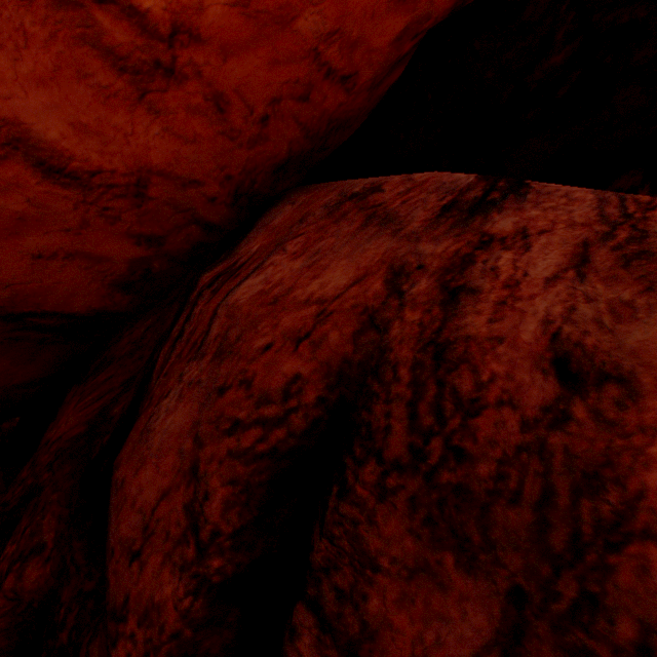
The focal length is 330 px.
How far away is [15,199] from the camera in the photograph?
9.82ft

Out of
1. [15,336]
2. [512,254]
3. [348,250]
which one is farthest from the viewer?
[15,336]

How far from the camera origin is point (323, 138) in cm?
403

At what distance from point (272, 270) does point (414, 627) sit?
2377mm

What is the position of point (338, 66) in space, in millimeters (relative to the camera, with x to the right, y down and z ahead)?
(97, -2604, 3262)

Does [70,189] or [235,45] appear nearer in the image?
[235,45]

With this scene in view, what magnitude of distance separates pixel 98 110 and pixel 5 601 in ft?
14.3

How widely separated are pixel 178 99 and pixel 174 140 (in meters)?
0.35

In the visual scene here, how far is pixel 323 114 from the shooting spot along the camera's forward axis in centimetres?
370

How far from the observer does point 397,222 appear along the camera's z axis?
266cm

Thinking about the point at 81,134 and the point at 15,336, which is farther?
the point at 15,336

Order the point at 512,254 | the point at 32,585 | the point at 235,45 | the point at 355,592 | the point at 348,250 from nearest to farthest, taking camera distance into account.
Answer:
the point at 355,592 → the point at 512,254 → the point at 348,250 → the point at 235,45 → the point at 32,585

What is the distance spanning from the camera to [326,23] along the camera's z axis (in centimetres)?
288

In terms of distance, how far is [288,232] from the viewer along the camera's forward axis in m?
3.24

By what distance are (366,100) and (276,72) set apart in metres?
1.24

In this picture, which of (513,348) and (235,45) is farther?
(235,45)

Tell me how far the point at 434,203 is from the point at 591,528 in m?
2.33

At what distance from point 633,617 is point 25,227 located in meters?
4.99

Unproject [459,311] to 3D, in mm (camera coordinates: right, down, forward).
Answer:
(719, -93, 1806)

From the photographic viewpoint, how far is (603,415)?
4.68ft

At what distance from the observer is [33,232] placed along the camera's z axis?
3283 millimetres

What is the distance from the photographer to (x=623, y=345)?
60.7 inches

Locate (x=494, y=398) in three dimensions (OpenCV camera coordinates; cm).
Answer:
(76, 32, 151)
